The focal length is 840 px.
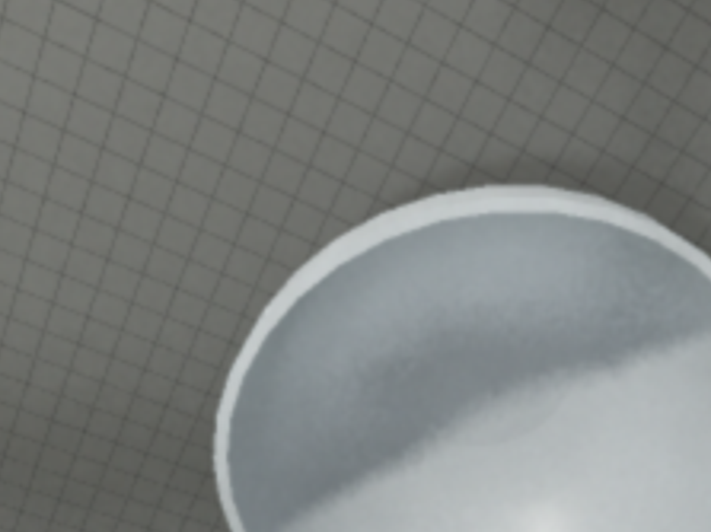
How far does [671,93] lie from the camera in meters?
0.23

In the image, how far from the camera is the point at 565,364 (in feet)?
0.85

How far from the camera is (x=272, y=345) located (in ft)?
0.74

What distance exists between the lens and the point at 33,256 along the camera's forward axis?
256mm

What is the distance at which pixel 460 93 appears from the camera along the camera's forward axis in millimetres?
233

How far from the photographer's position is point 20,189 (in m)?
0.25

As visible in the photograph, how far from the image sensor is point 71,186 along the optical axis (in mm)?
247
